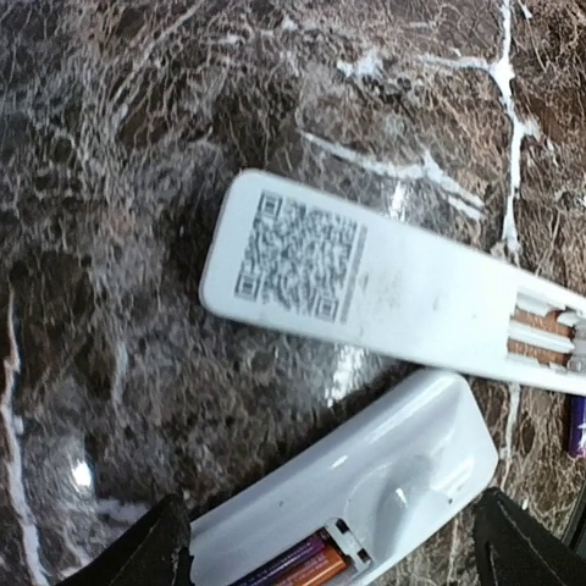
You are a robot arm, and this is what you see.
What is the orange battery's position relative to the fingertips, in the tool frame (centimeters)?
Head 0.2 cm to the left, 2.0 cm down and 0.3 cm back.
